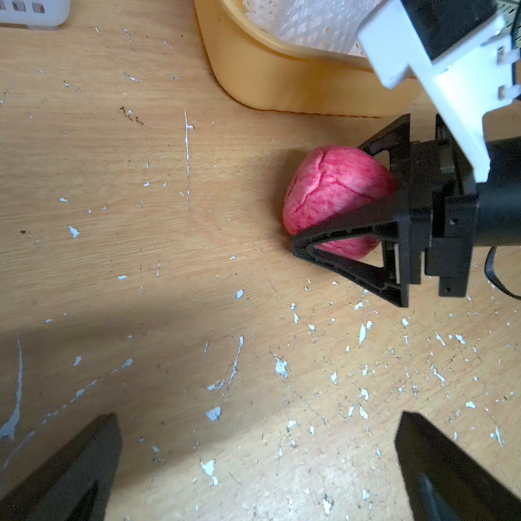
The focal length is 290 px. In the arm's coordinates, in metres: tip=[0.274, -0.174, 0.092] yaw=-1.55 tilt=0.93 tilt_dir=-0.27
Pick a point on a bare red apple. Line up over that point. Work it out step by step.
Bare red apple: pixel (331, 189)
Going straight down, the gripper lands at: (199, 415)
Error right in the image ≈ 0.059 m
Error up in the image ≈ 0.119 m
Image right, in the arm's axes = (cos(yaw), sin(yaw)) = (cos(-1.55), sin(-1.55)) = (0.021, -1.000)
Image up, in the arm's axes = (-sin(yaw), cos(yaw)) = (1.000, 0.021)
Move = error right × image right + error up × image up = 0.059 × (0.021, -1.000) + 0.119 × (1.000, 0.021) = (0.120, -0.057) m
Target = tip + move = (0.274, -0.174) + (0.120, -0.057) = (0.394, -0.231) m
Distance to move = √(0.120² + (-0.057)²) = 0.133 m
Lined up before moving (within 0.02 m)? 0.133 ≥ 0.02, so no
